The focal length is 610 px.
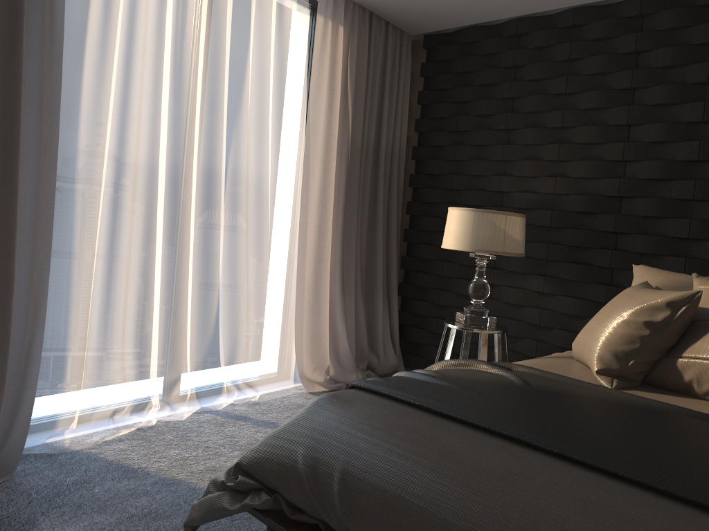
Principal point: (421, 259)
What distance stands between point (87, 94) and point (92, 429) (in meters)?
1.50

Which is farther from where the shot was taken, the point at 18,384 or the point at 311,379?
the point at 311,379

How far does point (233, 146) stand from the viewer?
3.28 metres

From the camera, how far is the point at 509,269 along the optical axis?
3.82m

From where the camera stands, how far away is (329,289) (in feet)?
13.0

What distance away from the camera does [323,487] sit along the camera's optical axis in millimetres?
1592

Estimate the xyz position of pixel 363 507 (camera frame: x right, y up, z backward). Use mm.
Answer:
(-143, -607, -1491)

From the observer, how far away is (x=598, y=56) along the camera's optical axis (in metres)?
3.46

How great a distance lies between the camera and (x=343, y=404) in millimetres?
1812

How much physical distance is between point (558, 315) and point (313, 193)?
166 centimetres

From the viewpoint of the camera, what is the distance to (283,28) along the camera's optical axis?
3459 millimetres

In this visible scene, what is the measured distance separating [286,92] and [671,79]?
6.97 ft

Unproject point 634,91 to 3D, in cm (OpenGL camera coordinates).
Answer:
(118, 93, -337)

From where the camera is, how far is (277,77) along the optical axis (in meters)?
3.50

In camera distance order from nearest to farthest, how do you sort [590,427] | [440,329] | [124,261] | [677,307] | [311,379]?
1. [590,427]
2. [677,307]
3. [124,261]
4. [311,379]
5. [440,329]

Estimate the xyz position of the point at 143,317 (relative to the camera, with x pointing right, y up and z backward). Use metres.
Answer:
(-1.33, -0.27, -2.91)

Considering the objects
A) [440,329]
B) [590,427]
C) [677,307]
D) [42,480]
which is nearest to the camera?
[590,427]

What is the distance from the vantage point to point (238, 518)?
2.18 metres

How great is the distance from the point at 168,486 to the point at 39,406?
2.35 feet

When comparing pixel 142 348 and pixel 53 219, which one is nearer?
pixel 53 219

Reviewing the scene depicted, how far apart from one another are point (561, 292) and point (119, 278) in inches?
92.7

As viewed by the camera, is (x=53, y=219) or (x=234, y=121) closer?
(x=53, y=219)

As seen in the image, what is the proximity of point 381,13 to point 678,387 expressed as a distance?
3059 millimetres
